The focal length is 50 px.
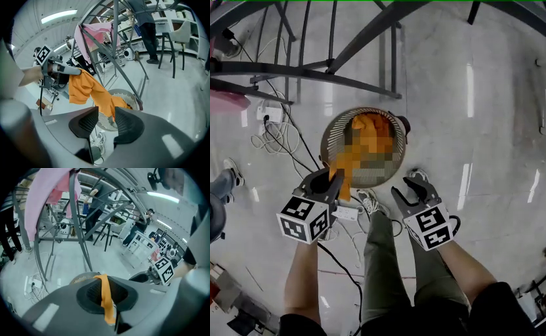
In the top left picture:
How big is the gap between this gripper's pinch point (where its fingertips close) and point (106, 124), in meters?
0.401

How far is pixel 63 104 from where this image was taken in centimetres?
140.3

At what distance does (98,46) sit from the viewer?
0.956ft

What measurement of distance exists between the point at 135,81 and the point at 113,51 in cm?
67.2

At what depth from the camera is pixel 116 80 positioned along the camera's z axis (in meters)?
1.019

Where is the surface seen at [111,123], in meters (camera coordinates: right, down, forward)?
(0.060, 0.410, 0.415)

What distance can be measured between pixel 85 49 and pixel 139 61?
654 mm

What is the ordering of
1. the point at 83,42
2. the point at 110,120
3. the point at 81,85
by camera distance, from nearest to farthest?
1. the point at 81,85
2. the point at 83,42
3. the point at 110,120

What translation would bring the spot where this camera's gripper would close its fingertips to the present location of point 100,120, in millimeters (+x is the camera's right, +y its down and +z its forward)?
(-39, 265, 247)

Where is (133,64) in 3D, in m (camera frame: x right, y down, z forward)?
(0.740, -0.494, 1.169)

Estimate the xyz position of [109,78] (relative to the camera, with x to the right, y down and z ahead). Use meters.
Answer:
(0.090, -0.094, 1.194)

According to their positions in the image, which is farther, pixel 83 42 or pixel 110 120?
pixel 110 120

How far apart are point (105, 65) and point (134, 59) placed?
1.276 meters

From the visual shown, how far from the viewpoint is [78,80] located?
179 mm

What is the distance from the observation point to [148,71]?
75.6 centimetres

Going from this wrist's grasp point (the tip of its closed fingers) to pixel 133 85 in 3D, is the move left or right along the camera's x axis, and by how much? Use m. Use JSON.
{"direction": "right", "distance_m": 0.446}

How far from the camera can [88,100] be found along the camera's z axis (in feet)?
3.139

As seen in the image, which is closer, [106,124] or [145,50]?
[106,124]

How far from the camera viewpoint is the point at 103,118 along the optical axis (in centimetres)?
40.0

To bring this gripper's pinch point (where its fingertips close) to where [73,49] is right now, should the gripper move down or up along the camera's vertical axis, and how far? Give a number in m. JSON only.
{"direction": "up", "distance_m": 0.493}

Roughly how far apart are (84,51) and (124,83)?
75.7 centimetres

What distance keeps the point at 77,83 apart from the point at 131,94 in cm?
34.3

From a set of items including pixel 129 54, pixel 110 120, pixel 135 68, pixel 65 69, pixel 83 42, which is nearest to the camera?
pixel 65 69

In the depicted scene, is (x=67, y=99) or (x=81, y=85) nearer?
(x=81, y=85)

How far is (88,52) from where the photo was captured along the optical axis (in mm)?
404

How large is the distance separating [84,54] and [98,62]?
0.551 feet

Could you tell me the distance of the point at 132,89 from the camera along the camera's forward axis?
0.396 m
